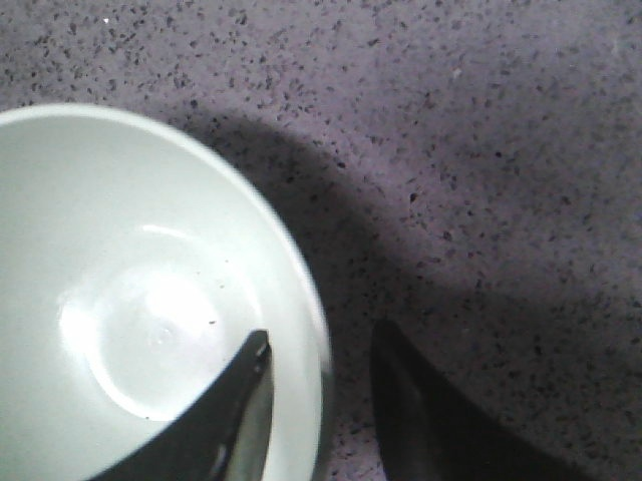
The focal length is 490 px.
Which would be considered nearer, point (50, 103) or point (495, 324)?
point (495, 324)

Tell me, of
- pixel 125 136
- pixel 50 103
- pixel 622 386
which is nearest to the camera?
pixel 125 136

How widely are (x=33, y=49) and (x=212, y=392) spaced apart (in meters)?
0.157

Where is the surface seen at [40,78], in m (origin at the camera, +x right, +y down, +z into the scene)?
(-0.100, -0.054, 0.179)

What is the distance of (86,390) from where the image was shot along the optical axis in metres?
0.162

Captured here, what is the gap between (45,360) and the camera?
0.158 meters

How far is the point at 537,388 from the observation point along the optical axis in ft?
0.499

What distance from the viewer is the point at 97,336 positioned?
16.3cm

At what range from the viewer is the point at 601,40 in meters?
0.152

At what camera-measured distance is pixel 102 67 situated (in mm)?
176

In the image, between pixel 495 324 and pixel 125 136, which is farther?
pixel 495 324

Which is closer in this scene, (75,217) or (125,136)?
(125,136)

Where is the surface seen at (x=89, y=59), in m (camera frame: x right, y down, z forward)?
(-0.081, -0.060, 0.177)

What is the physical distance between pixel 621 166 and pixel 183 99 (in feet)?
0.466

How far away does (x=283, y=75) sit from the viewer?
166mm

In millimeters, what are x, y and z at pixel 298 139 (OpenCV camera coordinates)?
(-6, -30, 165)

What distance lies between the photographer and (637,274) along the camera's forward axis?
0.489 ft

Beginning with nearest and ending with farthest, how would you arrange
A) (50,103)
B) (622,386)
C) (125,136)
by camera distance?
(125,136) → (622,386) → (50,103)

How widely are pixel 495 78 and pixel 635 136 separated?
4.5cm

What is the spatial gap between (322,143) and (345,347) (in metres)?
0.067

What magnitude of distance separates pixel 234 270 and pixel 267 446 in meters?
0.064

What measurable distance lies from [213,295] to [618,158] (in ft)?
0.434

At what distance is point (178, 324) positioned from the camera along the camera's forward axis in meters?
0.162
